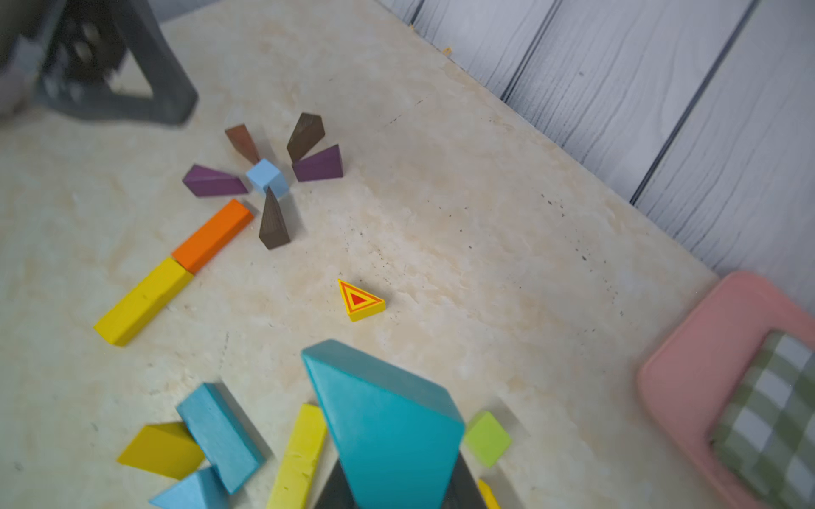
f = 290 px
(1) Vertical offset of the green block located at (x=488, y=440) w.r.t. gripper axis, end-effector frame. I need it in millimeters. Tell me briefly.
Solution: Should be 136 mm down.
(2) Do you need to move left to be aligned with the teal triangle located at (x=199, y=492)?
Solution: yes
(3) To point directly at the teal triangle located at (x=199, y=492), which way does the arm need to shift in the wrist camera view, upward or downward? Answer in a sentence.
Solution: The answer is down.
(4) how far till the fingertips are even with the teal triangle located at (x=199, y=492)
I need it in millimeters. Tell me briefly.
Solution: Around 63 mm forward.
(5) Looking at the image, how far left or right of the fingertips is the yellow block located at (x=137, y=308) (millimeters)? Tell me briefly.
Solution: Close to 270 mm left.
(6) How far to go forward till I'm level with the yellow block located at (x=137, y=308) (millimeters)? Tell me briefly.
Solution: 177 mm forward.
(7) For alignment with the green block located at (x=488, y=440), is a rightward move of the end effector required?
Solution: yes
(8) my fingertips and the teal block located at (x=397, y=400), less than 80 mm apart?
Solution: yes
